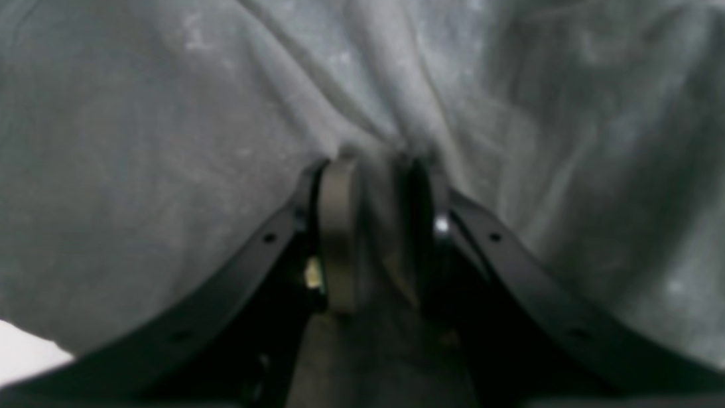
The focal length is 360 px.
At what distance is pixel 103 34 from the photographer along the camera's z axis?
0.397ft

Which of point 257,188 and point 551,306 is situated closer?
point 551,306

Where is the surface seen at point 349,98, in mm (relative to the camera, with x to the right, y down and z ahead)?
(-4, -32, 112)

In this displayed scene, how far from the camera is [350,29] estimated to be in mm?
112

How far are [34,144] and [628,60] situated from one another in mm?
184

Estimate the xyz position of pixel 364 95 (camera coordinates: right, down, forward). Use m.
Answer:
(0.001, -0.033, 0.111)

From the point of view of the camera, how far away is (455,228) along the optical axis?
0.09 metres

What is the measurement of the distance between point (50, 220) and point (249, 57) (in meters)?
0.08

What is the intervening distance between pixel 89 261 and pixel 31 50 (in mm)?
72

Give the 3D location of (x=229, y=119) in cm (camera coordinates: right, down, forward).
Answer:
(-4.1, -2.7, 11.6)

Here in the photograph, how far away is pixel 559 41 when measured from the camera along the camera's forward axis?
106 millimetres

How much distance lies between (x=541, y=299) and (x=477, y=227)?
24 mm

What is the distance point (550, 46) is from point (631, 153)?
0.04 m

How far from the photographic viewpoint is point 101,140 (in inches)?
4.70

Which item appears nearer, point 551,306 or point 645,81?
point 551,306

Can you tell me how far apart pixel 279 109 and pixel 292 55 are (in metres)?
0.02

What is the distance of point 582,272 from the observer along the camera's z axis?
100mm

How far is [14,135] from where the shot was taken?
0.12 meters

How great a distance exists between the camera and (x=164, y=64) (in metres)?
0.12

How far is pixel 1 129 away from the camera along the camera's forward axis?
0.12 meters
